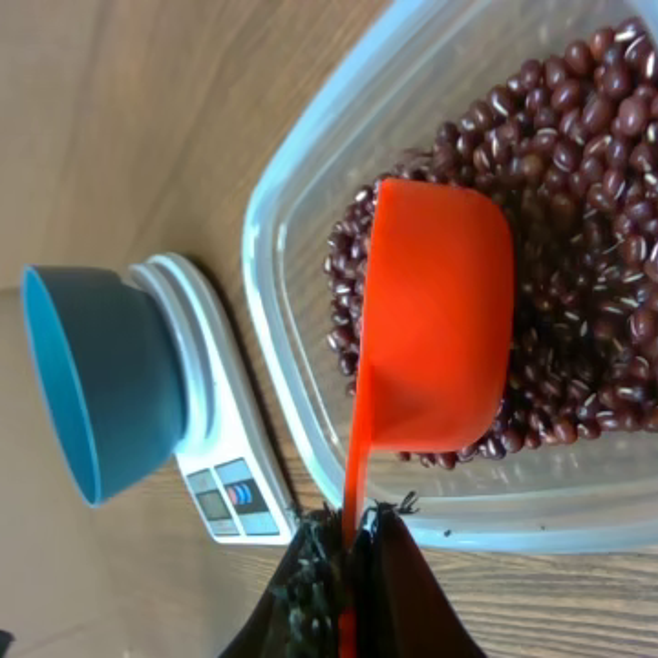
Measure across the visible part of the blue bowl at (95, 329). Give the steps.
Real span ≈ 14.0 cm
Edge pixels: (79, 267), (139, 480)
Span in the image = √((139 − 79)² + (480 − 267)²) = 221 px
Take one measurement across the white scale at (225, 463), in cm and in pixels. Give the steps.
Real span ≈ 21.1 cm
Edge pixels: (155, 257), (256, 543)
Span in the image = √((256 − 155)² + (543 − 257)²) = 303 px
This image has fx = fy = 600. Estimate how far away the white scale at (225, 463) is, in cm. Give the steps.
Depth = focal length × real span / span in the image = 600 × 21.1 / 303 = 41.8 cm
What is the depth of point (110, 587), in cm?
106.6
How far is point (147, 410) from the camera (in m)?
0.359
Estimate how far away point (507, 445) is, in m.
0.162
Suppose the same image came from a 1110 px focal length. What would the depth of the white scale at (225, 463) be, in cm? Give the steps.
Depth = focal length × real span / span in the image = 1110 × 21.1 / 303 = 77.3 cm
